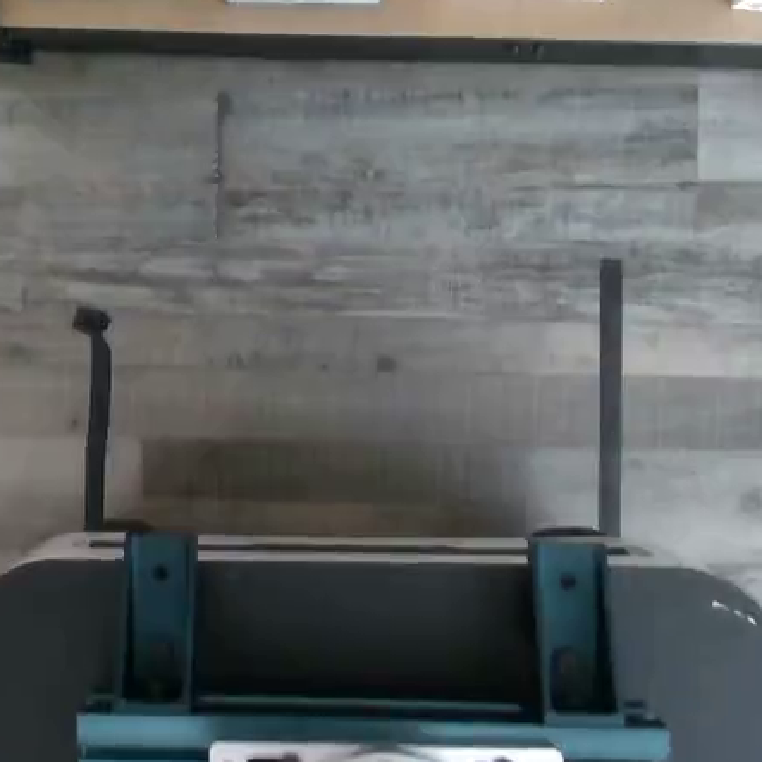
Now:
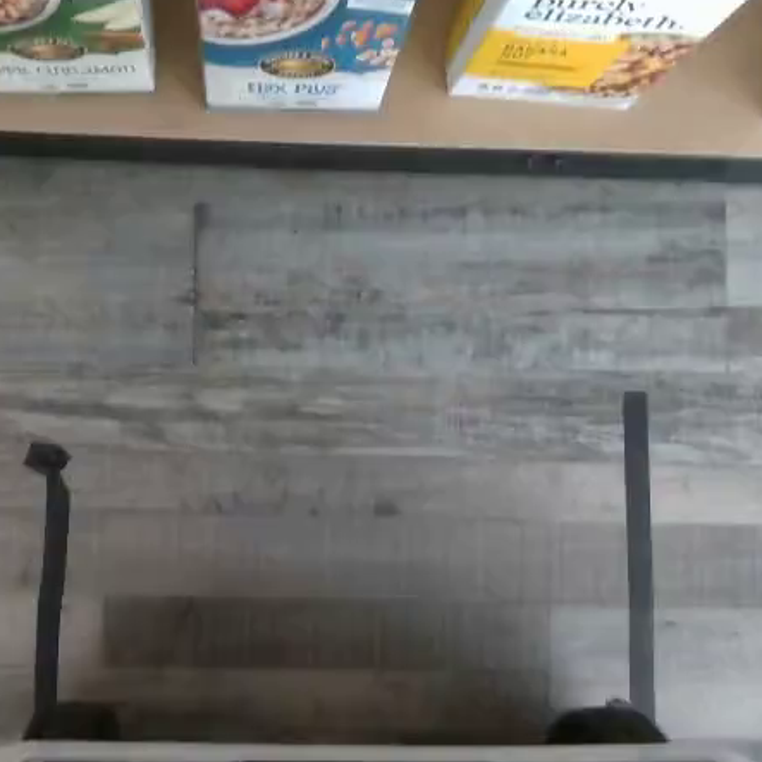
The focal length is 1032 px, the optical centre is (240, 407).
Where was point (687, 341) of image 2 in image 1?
[659, 212]
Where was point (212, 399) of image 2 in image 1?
[234, 269]
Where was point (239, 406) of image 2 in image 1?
[258, 275]
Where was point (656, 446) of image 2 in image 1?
[629, 307]
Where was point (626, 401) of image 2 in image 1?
[603, 266]
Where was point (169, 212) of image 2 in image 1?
[195, 100]
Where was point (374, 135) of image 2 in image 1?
[374, 25]
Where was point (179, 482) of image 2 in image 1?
[206, 341]
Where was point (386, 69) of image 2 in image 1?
out of view
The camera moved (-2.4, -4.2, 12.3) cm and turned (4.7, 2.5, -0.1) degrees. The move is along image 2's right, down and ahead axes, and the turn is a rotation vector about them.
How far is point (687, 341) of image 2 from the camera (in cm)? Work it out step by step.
Match in image 1: (659, 212)
Lens distortion: small
Without the rotation = (659, 212) rotated by (-4.7, -2.5, 0.1) degrees = (603, 302)
Parallax in x = 603 - 687 = -84 px
Pixels from centre = 603 - 240 = 363 px
Depth = (focal length * move right - pixels from centre * move ahead) / parallax = (1032 * (-2.4) - 363 * 12.3) / (-84) = (-2476.8 - 4464.9) / (-84) = -6941.7 / (-84) = 82.6 cm
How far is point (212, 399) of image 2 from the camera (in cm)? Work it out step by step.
Match in image 1: (234, 269)
Lens distortion: small
Without the rotation = (234, 269) rotated by (-4.7, -2.5, 0.1) degrees = (189, 354)
Parallax in y = 354 - 399 = -45 px
Pixels from centre = 354 - 407 = -53 px
Depth = (focal length * move down - pixels from centre * move ahead) / parallax = (1032 * (-4.2) - (-53) * 12.3) / (-45) = (-4334.4 - (-651.9)) / (-45) = -3682.5 / (-45) = 81.8 cm
